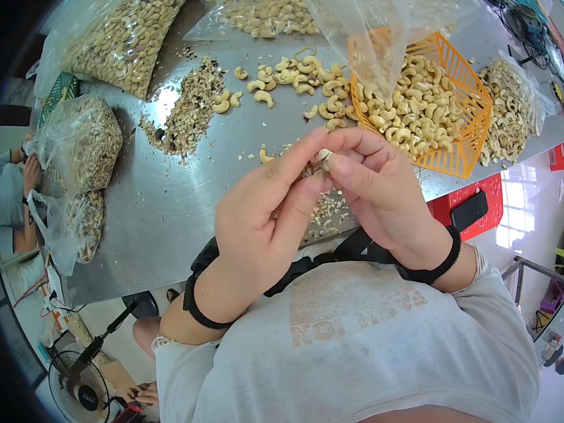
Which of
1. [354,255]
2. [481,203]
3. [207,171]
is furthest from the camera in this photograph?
[481,203]

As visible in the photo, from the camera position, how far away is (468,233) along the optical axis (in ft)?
1.617

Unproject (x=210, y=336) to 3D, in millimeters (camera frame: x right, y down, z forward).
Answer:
(-87, 142, 211)

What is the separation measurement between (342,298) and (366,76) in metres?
0.291

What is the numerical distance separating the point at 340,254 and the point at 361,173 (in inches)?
7.48

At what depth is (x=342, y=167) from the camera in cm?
12.0

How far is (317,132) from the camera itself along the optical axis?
122mm

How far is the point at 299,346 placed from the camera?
0.140 meters

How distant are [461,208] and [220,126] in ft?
2.112

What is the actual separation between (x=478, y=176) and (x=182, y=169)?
507 millimetres

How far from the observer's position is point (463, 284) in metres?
0.181

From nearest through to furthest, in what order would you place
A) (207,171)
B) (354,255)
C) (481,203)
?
(354,255) < (207,171) < (481,203)

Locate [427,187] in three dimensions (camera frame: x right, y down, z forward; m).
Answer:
(0.223, -0.038, 0.280)

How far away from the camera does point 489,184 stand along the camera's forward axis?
0.465 meters

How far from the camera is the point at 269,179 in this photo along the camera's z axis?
0.122m

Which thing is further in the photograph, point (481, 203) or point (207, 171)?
point (481, 203)

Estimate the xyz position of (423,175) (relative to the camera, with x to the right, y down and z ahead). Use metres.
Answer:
(0.214, -0.056, 0.277)

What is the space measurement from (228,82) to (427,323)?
0.385 m

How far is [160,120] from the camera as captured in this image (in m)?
0.304

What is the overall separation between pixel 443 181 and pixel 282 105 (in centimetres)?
28.0

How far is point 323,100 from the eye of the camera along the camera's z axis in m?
0.279

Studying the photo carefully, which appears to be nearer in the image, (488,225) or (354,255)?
(354,255)
